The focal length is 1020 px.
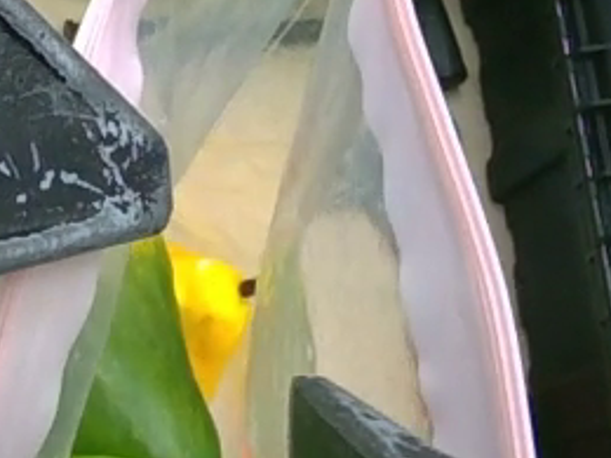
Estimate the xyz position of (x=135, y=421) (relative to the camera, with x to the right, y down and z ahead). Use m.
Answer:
(-0.040, 0.044, 0.237)

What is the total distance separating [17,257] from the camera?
11.0cm

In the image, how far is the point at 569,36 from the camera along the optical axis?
1.454 feet

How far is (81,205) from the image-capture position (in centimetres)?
11.9

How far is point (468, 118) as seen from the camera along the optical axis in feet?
1.794

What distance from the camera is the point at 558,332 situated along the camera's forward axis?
0.477 m

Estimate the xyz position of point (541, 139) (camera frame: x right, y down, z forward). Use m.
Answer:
(0.104, -0.041, 0.488)

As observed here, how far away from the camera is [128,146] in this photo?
0.124 m

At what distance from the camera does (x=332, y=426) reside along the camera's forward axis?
12.4cm

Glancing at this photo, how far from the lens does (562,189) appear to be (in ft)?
1.561

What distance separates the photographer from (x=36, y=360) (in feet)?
0.410
